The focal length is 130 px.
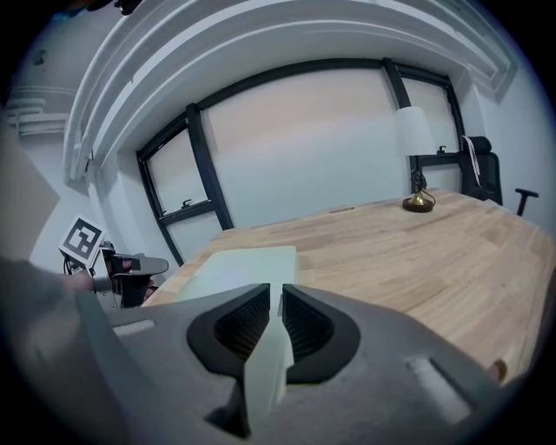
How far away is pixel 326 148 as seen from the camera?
811 millimetres

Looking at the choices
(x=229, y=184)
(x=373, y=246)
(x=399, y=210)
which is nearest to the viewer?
(x=373, y=246)

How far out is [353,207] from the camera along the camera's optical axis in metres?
0.566

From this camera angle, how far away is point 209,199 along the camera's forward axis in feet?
3.283

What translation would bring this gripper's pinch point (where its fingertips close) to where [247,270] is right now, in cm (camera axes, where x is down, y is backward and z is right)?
(4.4, -13.9, -5.2)

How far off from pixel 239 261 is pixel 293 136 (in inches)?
34.77

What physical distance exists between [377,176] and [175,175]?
5.724 ft

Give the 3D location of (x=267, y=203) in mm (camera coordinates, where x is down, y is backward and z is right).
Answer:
(-135, -1016, -78)

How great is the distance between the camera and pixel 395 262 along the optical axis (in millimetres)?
215

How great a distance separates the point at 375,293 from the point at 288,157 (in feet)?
2.968

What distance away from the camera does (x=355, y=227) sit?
0.399 m

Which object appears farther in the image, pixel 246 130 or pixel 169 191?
pixel 169 191

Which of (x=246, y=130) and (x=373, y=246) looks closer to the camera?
(x=373, y=246)

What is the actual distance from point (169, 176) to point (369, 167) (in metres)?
1.753

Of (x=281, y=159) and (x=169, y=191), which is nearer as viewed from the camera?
(x=281, y=159)

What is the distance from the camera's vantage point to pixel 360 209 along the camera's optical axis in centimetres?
52.5

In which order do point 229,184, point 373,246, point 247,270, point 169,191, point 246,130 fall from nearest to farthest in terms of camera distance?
point 247,270 → point 373,246 → point 246,130 → point 229,184 → point 169,191

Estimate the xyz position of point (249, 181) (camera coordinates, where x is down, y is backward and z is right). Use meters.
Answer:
(-0.306, -0.975, -0.210)

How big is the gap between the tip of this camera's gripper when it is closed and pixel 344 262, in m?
0.235

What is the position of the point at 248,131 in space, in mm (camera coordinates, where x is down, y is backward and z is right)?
(-655, -845, -213)

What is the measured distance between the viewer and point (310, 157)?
0.852 m

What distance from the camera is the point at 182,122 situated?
0.797 metres

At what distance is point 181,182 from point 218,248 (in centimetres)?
97.8

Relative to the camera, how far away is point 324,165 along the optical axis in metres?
0.855

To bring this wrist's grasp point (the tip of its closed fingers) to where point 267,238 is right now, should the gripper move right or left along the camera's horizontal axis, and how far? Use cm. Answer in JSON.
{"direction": "left", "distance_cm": 3.1}

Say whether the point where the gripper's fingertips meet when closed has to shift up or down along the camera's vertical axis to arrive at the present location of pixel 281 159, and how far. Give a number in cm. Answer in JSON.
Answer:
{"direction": "up", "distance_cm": 49.2}

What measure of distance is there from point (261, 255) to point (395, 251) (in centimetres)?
31.7
